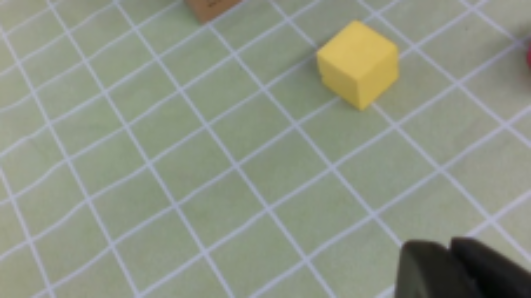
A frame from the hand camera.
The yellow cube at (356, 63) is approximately 4.8 cm in width.
